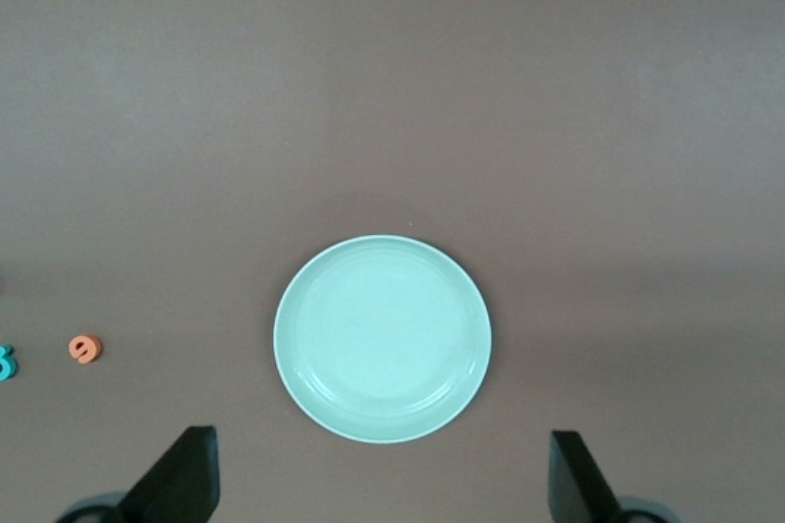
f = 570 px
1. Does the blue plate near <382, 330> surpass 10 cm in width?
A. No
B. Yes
B.
